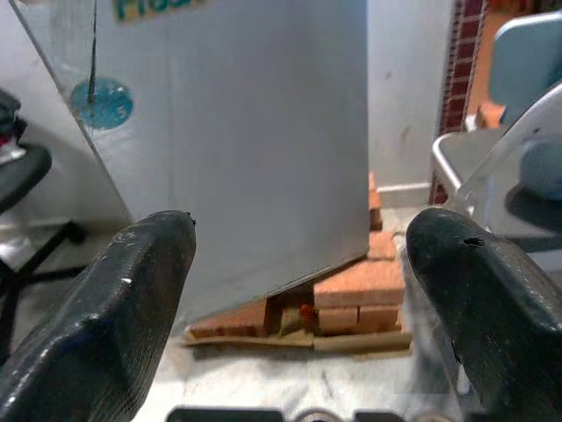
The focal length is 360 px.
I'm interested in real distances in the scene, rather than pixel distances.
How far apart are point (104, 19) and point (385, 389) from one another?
0.842m

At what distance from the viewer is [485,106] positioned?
0.901 metres

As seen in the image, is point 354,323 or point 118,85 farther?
point 354,323

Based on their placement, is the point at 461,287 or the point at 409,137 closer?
the point at 461,287

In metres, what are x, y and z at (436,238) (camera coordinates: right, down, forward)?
(0.038, 0.006, 0.088)

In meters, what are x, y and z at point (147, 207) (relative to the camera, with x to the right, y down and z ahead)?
(-0.206, -0.007, 0.537)

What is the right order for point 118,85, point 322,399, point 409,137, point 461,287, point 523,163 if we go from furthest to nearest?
point 409,137, point 322,399, point 523,163, point 118,85, point 461,287

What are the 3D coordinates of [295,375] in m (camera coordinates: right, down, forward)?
(0.027, 0.384, 0.845)

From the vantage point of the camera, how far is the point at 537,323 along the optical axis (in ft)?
0.191

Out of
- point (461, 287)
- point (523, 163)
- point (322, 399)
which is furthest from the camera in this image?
point (322, 399)

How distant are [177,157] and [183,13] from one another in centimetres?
19.1

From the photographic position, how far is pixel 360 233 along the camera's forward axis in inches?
31.41

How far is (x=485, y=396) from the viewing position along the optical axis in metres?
0.071

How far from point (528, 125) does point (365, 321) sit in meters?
0.548

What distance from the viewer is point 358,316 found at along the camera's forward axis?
0.840m

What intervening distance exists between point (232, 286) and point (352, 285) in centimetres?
27.0

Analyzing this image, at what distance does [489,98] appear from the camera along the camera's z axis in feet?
2.707

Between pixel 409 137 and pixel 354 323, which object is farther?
pixel 409 137

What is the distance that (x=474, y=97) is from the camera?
984 mm

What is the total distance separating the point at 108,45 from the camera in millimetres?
417

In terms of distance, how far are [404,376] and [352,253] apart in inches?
11.78

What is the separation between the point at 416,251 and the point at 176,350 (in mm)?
975

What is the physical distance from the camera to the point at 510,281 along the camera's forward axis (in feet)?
0.212
